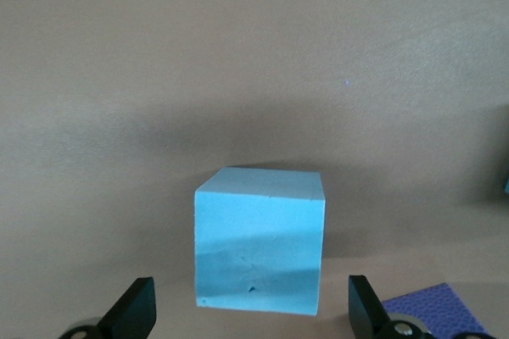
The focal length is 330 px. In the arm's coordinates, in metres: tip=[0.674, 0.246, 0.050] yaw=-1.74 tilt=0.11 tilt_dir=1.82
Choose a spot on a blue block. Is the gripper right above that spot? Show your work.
Blue block: pixel (260, 241)
Spot straight below the gripper: (251, 281)
Gap right in the image ≈ 0.006 m
Gap up in the image ≈ 0.028 m
Image right, in the arm's axes = (cos(yaw), sin(yaw)) = (cos(-1.74), sin(-1.74)) = (-0.168, -0.986)
Image up, in the arm's axes = (-sin(yaw), cos(yaw)) = (0.986, -0.168)
Move = gap right × image right + gap up × image up = 0.006 × (-0.168, -0.986) + 0.028 × (0.986, -0.168) = (0.027, -0.011) m
Target = tip + move = (0.674, 0.246) + (0.027, -0.011) = (0.701, 0.235) m
Length of the move = √(0.027² + (-0.011)²) = 0.029 m
Lined up (within 0.02 m)? 0.029 ≥ 0.02, so no
